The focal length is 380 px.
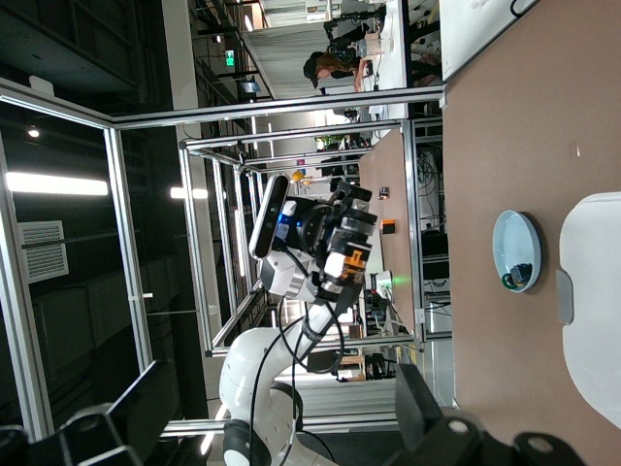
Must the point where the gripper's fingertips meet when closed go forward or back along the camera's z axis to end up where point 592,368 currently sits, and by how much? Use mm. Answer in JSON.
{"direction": "forward", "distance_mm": 239}

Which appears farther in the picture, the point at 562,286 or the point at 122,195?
the point at 122,195

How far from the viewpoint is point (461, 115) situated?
1147 mm

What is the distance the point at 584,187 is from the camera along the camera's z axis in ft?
2.041

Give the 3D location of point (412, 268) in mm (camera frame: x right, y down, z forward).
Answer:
(550, 186, 2067)

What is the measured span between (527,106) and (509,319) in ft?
1.655

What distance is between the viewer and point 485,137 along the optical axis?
0.987 m

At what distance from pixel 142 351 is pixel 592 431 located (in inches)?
53.52

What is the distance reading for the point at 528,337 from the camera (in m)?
0.841

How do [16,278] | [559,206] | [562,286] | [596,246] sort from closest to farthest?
[596,246] → [562,286] → [559,206] → [16,278]

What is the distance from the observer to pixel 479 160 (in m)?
1.040

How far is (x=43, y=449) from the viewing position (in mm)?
103

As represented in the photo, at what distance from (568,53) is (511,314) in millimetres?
577

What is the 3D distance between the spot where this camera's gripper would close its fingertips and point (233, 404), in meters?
0.545

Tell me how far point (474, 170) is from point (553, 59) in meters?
0.419

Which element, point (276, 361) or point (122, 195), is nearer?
point (276, 361)

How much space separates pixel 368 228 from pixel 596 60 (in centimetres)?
45.0

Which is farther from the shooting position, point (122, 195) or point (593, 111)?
point (122, 195)

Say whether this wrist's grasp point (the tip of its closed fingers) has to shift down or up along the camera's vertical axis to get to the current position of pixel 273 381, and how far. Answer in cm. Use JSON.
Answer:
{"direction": "down", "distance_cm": 19.8}

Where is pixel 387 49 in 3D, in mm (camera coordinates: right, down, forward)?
(453, -1127, 2268)

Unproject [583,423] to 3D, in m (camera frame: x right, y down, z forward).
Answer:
(0.485, 0.339, 0.667)

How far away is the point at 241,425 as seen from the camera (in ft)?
2.044

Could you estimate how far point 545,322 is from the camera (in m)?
0.766

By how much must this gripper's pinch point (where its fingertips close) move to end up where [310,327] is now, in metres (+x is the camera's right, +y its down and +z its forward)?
(0.006, 0.094, 0.457)

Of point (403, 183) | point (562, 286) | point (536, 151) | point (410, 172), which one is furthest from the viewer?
point (403, 183)

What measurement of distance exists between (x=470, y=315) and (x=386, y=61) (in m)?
1.750

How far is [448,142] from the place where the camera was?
1.286 meters
